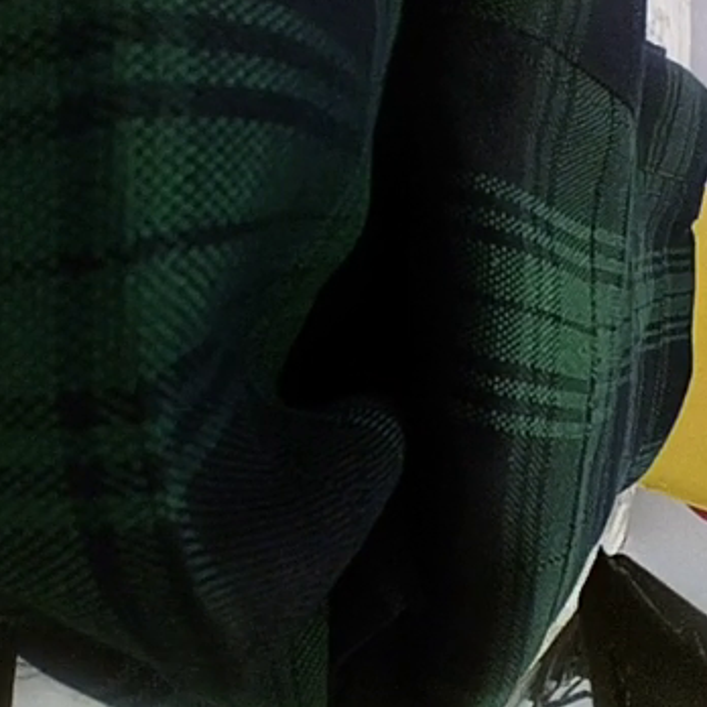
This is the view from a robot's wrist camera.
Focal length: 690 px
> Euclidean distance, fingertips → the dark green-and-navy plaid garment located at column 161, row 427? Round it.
roughly 2 in
